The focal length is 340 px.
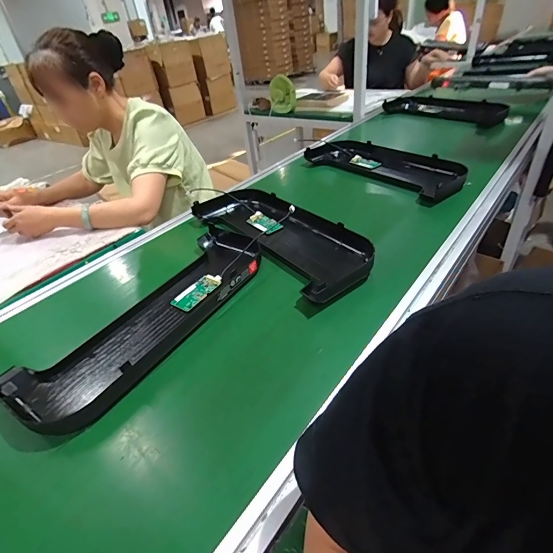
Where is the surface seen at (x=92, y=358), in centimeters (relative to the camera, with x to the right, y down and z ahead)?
(-30.1, 13.5, 56.3)

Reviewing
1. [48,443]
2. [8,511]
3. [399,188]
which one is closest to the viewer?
[8,511]

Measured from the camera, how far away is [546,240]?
6.737 feet

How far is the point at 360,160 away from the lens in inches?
44.02

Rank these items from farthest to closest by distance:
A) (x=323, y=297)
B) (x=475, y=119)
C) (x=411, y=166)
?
(x=475, y=119), (x=411, y=166), (x=323, y=297)

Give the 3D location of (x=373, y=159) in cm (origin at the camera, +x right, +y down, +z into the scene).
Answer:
(31.2, -37.6, 111.0)

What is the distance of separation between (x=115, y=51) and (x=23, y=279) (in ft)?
2.187

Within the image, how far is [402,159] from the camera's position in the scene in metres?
1.060

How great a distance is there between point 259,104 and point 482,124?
1.234m

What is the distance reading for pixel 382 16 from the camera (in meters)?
1.874

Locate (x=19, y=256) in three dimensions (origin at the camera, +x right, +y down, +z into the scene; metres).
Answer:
(-0.640, -0.049, 0.857)

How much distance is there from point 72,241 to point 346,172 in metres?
0.804

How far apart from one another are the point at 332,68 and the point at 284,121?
68.5 centimetres

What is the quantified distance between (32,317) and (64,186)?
0.640 m

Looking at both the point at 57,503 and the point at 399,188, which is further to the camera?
the point at 399,188

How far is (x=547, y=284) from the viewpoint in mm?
188

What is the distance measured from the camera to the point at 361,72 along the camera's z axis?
158.5 cm

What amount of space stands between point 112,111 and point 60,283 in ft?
1.702

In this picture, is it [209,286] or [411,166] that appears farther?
[411,166]

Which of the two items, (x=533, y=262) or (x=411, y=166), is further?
(x=533, y=262)

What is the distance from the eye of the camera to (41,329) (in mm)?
694

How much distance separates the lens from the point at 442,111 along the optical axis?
4.927 feet

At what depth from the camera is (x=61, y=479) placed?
441 millimetres
